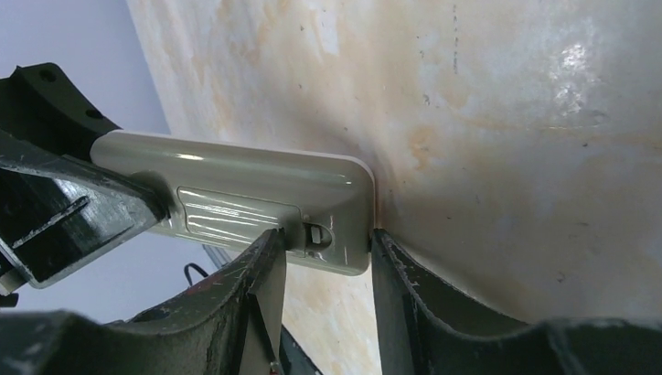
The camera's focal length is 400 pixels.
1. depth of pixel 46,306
25.4in.
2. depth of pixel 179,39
13.7in.
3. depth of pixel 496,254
4.1in.
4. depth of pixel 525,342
1.4in.
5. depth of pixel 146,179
6.6in.
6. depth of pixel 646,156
2.6in.
